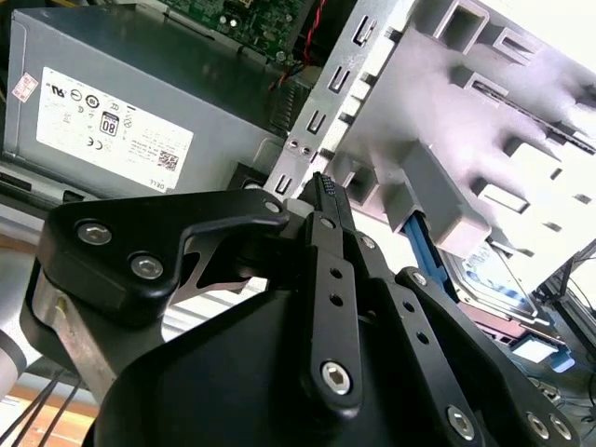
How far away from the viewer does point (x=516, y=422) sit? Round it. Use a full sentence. Point (x=516, y=422) lies at roughly 0.08 meters from the camera.
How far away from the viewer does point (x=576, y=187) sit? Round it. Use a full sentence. Point (x=576, y=187) lies at roughly 0.38 meters from the camera.
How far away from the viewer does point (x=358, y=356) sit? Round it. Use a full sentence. Point (x=358, y=356) lies at roughly 0.07 meters from the camera.
